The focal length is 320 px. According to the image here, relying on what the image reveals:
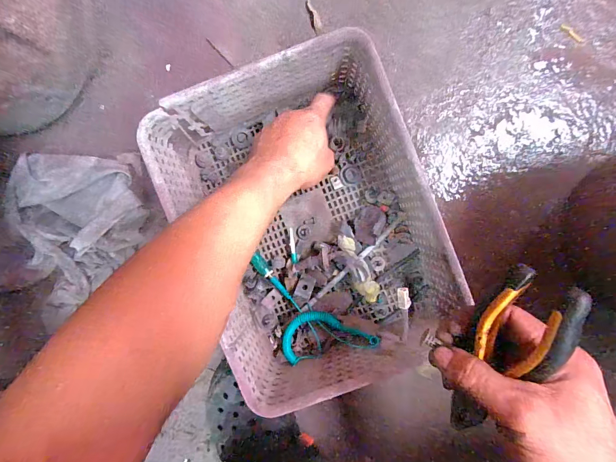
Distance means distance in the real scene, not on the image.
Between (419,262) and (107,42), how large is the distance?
51.6cm

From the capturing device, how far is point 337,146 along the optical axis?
1.377 ft

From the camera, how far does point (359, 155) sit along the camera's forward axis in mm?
425

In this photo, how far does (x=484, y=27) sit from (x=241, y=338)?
0.488m

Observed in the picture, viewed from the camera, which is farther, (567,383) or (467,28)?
(467,28)

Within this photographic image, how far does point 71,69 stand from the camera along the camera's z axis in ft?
1.377

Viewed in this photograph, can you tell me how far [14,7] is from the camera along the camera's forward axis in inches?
13.13

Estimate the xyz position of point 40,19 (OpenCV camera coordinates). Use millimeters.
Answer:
(-301, -237, 361)

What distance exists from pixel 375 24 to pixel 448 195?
24.7cm

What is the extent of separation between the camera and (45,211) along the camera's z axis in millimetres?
465

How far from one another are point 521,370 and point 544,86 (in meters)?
0.372

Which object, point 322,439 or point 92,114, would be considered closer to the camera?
point 322,439

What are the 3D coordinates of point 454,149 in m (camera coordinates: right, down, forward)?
(0.190, -0.106, 0.417)

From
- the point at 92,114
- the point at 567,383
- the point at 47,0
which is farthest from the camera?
the point at 92,114

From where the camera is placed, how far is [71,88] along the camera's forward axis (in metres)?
0.433

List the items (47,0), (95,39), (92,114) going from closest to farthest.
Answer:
1. (47,0)
2. (95,39)
3. (92,114)

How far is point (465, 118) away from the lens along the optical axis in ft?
1.354

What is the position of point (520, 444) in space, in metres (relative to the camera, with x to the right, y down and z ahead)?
(0.118, 0.119, 0.179)

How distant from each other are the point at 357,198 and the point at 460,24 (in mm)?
258

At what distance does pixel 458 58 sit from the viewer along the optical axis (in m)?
0.414

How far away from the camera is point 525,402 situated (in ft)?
0.602

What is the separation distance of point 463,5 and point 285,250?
0.391 meters

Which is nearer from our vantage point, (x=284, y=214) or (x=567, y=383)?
(x=567, y=383)
